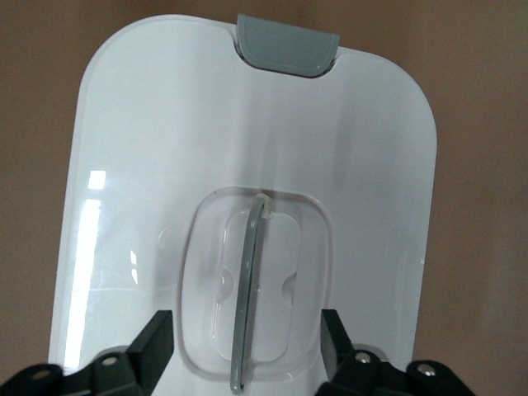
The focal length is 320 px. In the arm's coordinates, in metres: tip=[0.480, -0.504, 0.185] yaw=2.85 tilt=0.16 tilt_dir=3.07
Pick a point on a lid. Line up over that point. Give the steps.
Lid: at (132, 139)
Where the gripper would land: (241, 298)
Error right in the image ≈ -0.060 m
Error up in the image ≈ 0.098 m
Image right, in the arm's axes = (cos(yaw), sin(yaw)) = (cos(2.85), sin(2.85)) = (-0.958, 0.287)
Image up, in the arm's axes = (-sin(yaw), cos(yaw)) = (-0.287, -0.958)
Move = error right * image right + error up * image up = -0.060 * (-0.958, 0.287) + 0.098 * (-0.287, -0.958) = (0.029, -0.111) m
Target = tip + move = (0.480, -0.504) + (0.029, -0.111) = (0.509, -0.615) m
Length of the move = sqrt(0.029^2 + (-0.111)^2) = 0.115 m
Already lined up (within 0.02 m)? 0.115 >= 0.02, so no
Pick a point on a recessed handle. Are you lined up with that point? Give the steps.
Recessed handle: at (252, 289)
Where the gripper would land: (241, 298)
Error right in the image ≈ 0.007 m
Error up in the image ≈ 0.004 m
Image right, in the arm's axes = (cos(yaw), sin(yaw)) = (cos(2.85), sin(2.85)) = (-0.958, 0.287)
Image up, in the arm's axes = (-sin(yaw), cos(yaw)) = (-0.287, -0.958)
Move = error right * image right + error up * image up = 0.007 * (-0.958, 0.287) + 0.004 * (-0.287, -0.958) = (-0.008, -0.002) m
Target = tip + move = (0.480, -0.504) + (-0.008, -0.002) = (0.472, -0.506) m
Length of the move = sqrt((-0.008)^2 + (-0.002)^2) = 0.008 m
Lined up (within 0.02 m)? 0.008 < 0.02, so yes
